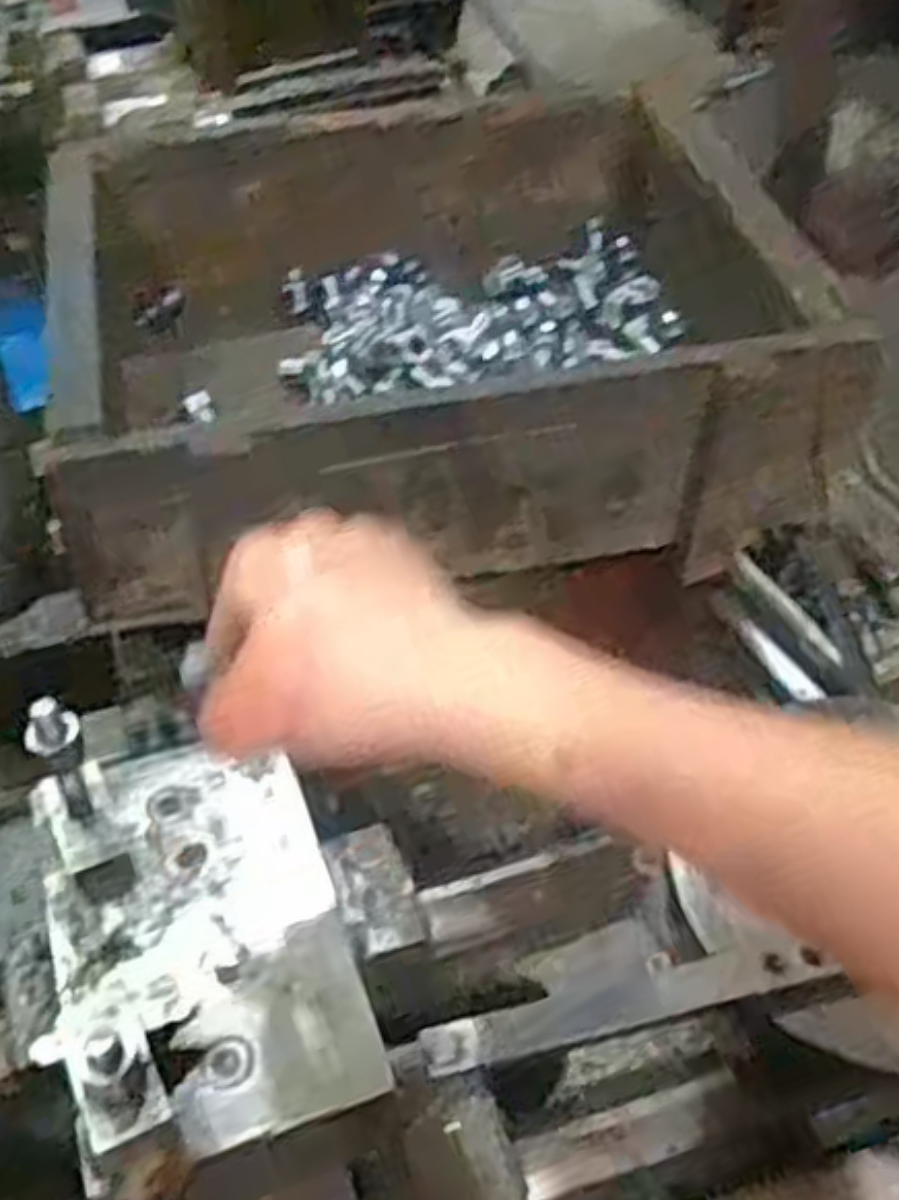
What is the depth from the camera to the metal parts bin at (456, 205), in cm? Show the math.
Edge pixels: (49, 424), (880, 349)
Actual span parallel to the image plane: about 49.5 cm
Span in pixels = sqrt((880 - 49)^2 + (424 - 349)^2) = 834 px
Focal length: about 1260 px
Distance = focal length * actual span / span in pixels = 1260 * 49.5 / 834 = 74.8 cm
